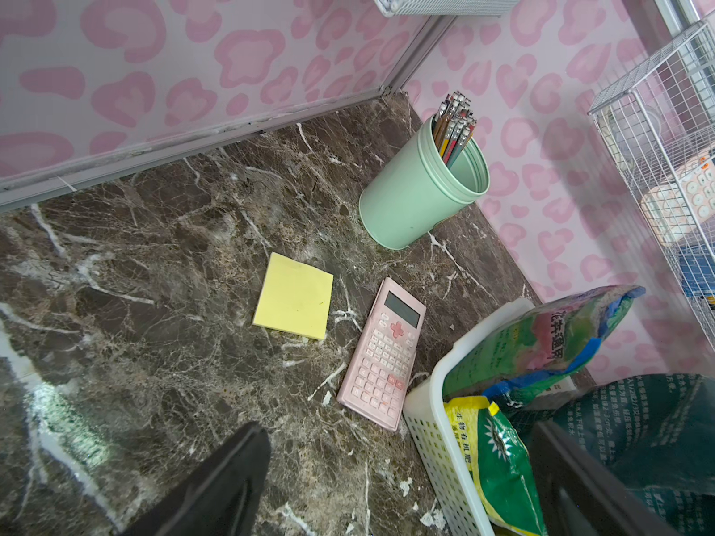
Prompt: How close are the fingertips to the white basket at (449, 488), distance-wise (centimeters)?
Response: approx. 28 centimetres

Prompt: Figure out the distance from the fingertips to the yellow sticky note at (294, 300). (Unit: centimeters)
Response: approx. 26 centimetres

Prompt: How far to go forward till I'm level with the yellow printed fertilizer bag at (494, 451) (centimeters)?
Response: approx. 11 centimetres

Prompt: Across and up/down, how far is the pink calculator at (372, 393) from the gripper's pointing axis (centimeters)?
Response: left by 3 centimetres / down by 18 centimetres

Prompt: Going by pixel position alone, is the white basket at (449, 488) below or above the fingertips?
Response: below

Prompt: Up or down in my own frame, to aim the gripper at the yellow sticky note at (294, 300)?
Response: down

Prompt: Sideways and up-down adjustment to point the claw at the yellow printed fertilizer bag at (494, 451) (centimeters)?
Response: right by 9 centimetres / down by 18 centimetres

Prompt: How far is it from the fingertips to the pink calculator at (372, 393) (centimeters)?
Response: approx. 26 centimetres

